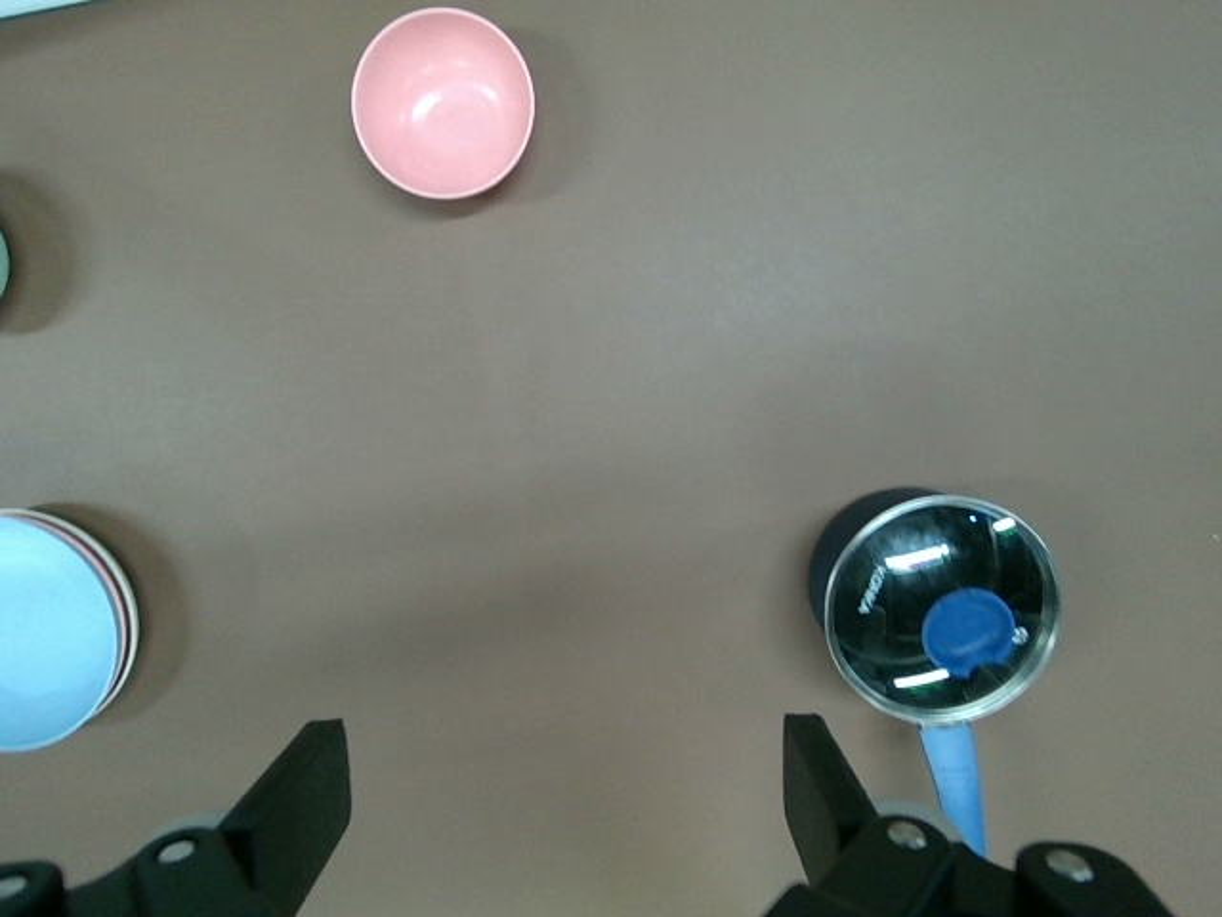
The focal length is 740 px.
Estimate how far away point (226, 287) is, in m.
0.621
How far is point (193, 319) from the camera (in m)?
0.625
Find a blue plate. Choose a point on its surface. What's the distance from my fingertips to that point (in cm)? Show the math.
Where the fingertips would meet: at (567, 730), depth ≈ 16.4 cm
Blue plate: at (42, 635), depth ≈ 63.8 cm
Forward = object depth - fingertip depth = 63.8 - 16.4 = 47.4 cm
Right of the fingertips ≈ -48.9 cm
Down from the fingertips ≈ 9.2 cm
Straight-line distance = √(forward² + right² + down²) = √(47.4² + (-48.9)² + 9.2²) = 68.7 cm
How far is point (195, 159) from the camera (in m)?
0.608
